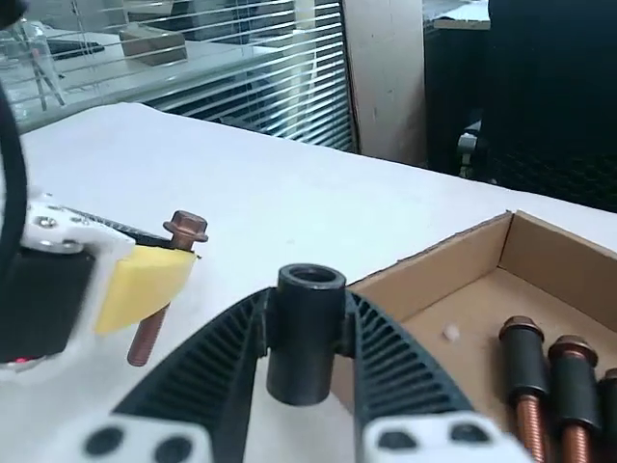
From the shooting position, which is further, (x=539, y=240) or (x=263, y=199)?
(x=263, y=199)

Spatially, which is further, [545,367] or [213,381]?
[545,367]

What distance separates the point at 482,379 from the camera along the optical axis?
0.689 ft

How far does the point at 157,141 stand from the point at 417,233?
0.375 metres

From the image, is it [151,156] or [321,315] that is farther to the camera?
[151,156]

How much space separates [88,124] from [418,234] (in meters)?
0.530

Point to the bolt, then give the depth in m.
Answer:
(180, 232), 0.200 m

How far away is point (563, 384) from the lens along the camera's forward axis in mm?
190

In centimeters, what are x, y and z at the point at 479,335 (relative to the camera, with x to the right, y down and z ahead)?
(8.6, 5.5, 23.3)

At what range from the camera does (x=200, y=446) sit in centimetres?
7.2

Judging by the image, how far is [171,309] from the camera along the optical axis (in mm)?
277

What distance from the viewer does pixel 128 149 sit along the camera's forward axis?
21.07 inches

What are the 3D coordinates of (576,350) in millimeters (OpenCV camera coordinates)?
(119, 55, 201)

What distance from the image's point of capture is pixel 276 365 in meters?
0.126

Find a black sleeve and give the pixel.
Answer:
[308, 332]

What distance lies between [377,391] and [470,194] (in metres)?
0.326

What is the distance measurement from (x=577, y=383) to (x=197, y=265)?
24.0cm

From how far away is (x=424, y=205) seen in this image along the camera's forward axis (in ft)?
1.220

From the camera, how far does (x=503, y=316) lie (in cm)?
24.0
